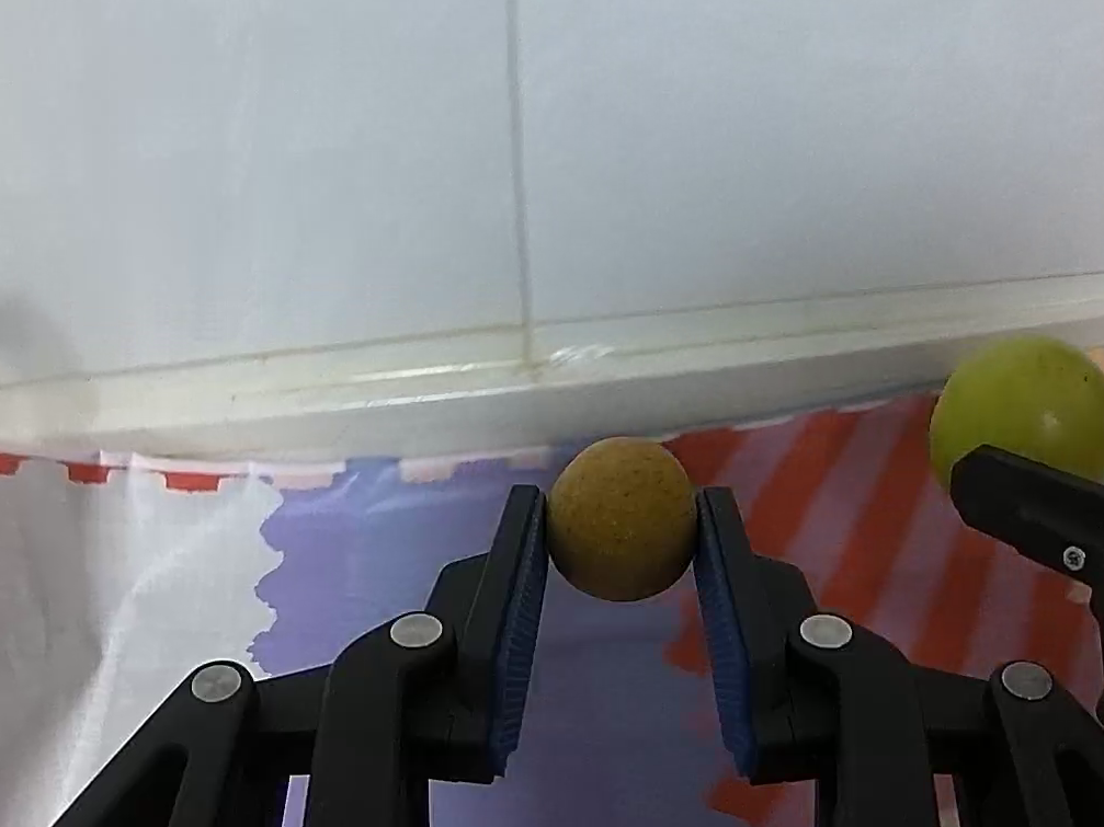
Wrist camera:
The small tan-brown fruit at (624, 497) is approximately 2.4 cm in width.
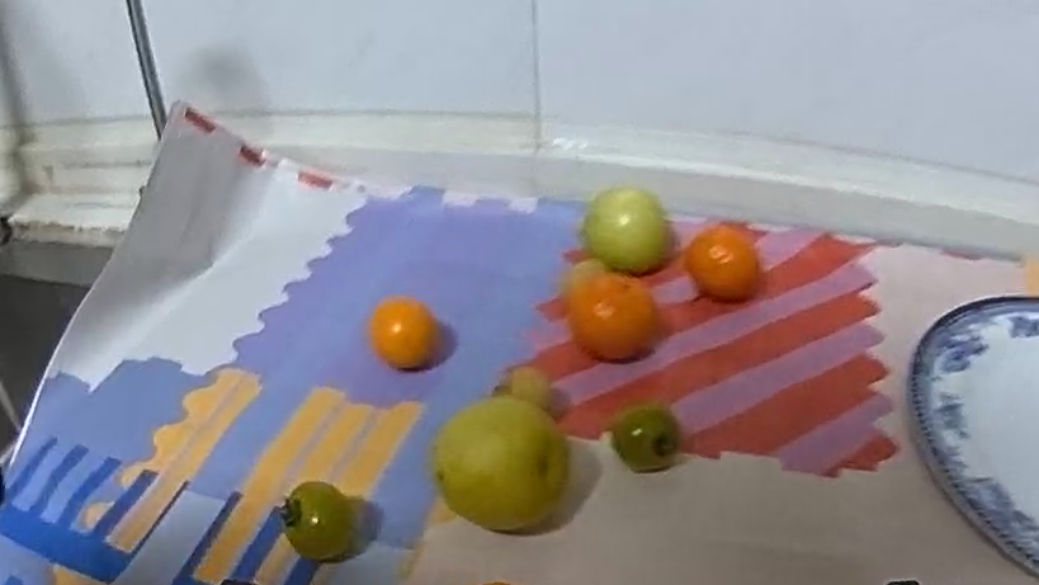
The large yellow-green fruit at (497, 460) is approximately 4.9 cm in width.
